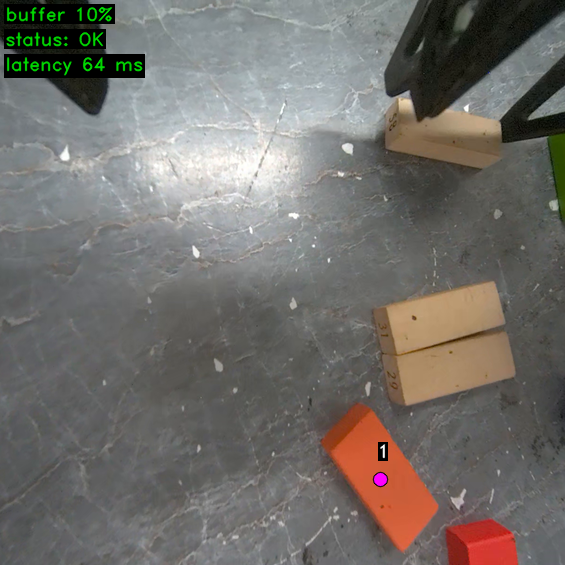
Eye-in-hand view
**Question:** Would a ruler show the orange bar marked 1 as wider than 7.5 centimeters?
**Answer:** no

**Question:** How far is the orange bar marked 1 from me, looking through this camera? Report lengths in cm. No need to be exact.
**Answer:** That's 16 centimeters.

